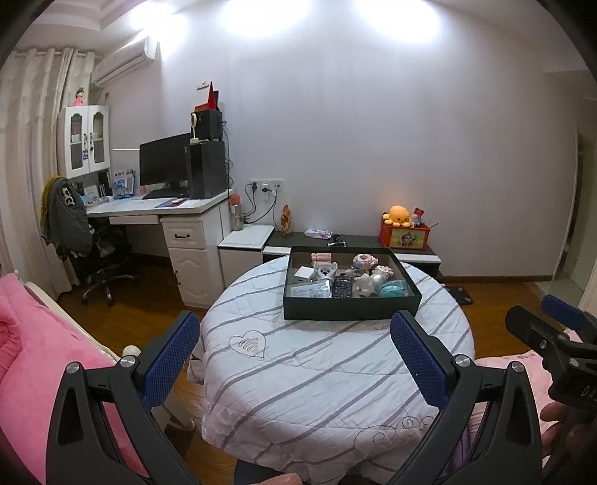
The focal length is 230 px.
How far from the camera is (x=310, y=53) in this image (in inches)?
47.81

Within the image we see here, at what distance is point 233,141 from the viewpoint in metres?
1.54

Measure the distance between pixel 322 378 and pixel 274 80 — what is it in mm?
1725

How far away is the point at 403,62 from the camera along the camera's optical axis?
1.13m

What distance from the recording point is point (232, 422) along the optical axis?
0.26m

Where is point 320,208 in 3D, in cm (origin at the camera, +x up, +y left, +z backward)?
(27.4, -19.8, -166.2)

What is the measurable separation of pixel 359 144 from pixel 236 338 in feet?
4.88

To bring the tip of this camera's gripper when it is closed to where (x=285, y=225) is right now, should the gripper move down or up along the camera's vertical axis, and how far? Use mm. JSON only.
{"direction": "up", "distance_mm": 179}

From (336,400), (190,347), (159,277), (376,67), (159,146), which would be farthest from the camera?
(159,277)

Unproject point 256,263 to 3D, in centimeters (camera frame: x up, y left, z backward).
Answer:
(-11.2, 23.4, -146.6)

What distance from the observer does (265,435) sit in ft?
0.79

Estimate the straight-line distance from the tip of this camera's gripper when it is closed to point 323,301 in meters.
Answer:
0.29

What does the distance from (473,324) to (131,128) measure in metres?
3.32

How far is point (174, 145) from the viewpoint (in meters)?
1.43

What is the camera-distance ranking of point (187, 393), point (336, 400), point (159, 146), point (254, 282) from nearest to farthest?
point (336, 400) < point (254, 282) < point (187, 393) < point (159, 146)

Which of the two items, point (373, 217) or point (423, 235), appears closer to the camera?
point (423, 235)

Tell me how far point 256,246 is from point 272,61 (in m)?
1.35

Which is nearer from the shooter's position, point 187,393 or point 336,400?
point 336,400

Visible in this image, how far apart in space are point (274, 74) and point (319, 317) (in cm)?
163.2

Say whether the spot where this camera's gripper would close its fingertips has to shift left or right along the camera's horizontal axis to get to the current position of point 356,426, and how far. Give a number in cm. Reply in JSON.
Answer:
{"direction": "right", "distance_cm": 8.4}

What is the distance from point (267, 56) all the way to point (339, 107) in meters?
0.67

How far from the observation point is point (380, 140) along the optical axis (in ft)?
4.63

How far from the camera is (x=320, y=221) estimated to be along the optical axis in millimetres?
1698

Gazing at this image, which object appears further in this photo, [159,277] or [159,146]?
[159,277]

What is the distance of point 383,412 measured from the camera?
23.7 centimetres

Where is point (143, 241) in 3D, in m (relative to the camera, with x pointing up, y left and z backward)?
(0.048, 1.544, -2.007)

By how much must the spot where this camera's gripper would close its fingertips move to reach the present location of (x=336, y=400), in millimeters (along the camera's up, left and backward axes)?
(-183, -61, -137)
